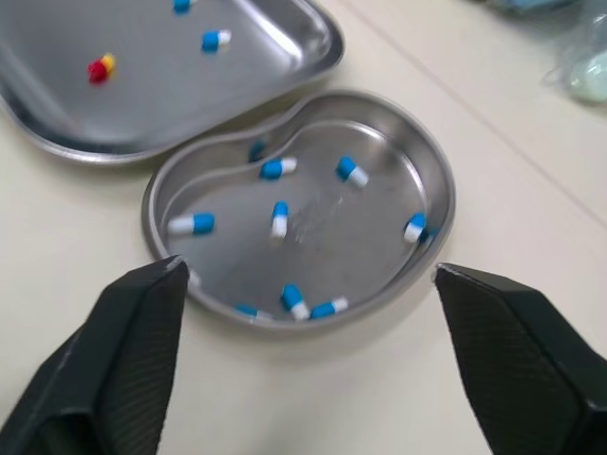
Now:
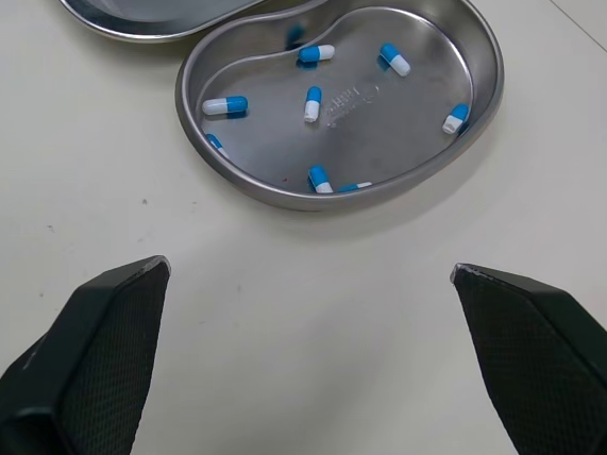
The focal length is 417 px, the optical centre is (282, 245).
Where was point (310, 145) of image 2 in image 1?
[281, 261]
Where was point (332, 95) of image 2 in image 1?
[297, 208]
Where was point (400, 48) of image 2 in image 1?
[356, 160]
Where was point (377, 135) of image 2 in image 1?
[345, 247]
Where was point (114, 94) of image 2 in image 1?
[69, 214]
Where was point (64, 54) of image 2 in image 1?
[12, 172]
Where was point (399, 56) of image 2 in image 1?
[356, 169]
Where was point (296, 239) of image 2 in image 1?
[274, 367]
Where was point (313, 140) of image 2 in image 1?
[282, 257]
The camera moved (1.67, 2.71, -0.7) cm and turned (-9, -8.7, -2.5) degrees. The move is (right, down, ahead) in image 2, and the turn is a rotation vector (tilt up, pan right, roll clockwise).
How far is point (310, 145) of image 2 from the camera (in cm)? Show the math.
Match in image 1: (281, 261)
Lens distortion: small
Without the rotation = (281, 261) rotated by (9, 8.7, 2.5) degrees = (346, 196)
Disparity in y = 196 − 145 = 51 px
Pixels from centre = 196 − 245 = -49 px
Depth = (focal length × move down − pixels from centre × move ahead) ÷ disparity = (417 × 2.71 − (-49) × (-0.7)) ÷ 51 = (1130.07 − 34.3) ÷ 51 = 1095.77 ÷ 51 = 21.5 cm
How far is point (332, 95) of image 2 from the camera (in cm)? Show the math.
Match in image 1: (297, 208)
Lens distortion: small
Without the rotation = (297, 208) rotated by (9, 8.7, 2.5) degrees = (366, 141)
Disparity in y = 141 − 95 = 46 px
Pixels from centre = 141 − 245 = -104 px
Depth = (focal length × move down − pixels from centre × move ahead) ÷ disparity = (417 × 2.71 − (-104) × (-0.7)) ÷ 46 = (1130.07 − 72.8) ÷ 46 = 1057.27 ÷ 46 = 23.0 cm
